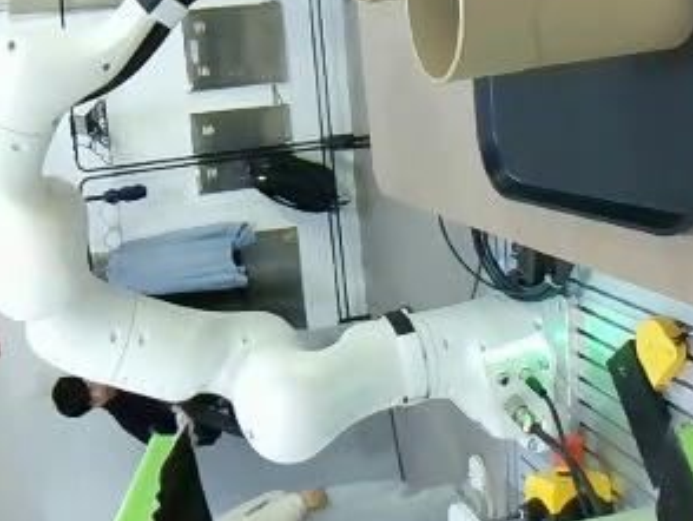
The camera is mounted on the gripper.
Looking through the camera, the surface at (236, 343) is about 97.4 cm away.
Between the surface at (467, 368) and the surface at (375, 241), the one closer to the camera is the surface at (467, 368).
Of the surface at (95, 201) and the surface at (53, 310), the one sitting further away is the surface at (95, 201).
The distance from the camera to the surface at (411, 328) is 101.7 cm.
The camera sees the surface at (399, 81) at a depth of 101.9 cm.
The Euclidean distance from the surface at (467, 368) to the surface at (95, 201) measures 349.6 cm.
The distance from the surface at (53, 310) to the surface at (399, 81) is 48.7 cm.
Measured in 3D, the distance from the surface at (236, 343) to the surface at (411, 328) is 20.8 cm.
